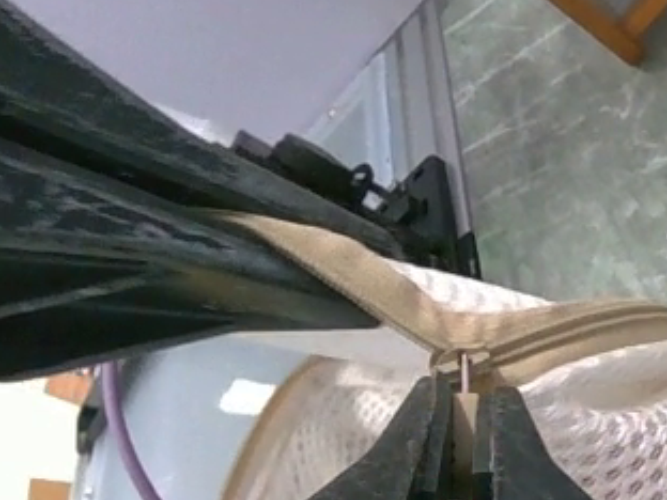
I'd like to know the distance between point x=311, y=11 and point x=95, y=313. Give it in centimetres.
around 62.1 cm

Between point x=197, y=41 and point x=499, y=471, how far is it in centimetres?
around 72.1 cm

What is the distance between the camera and point x=499, y=471 in centimetres?
around 9.9 cm

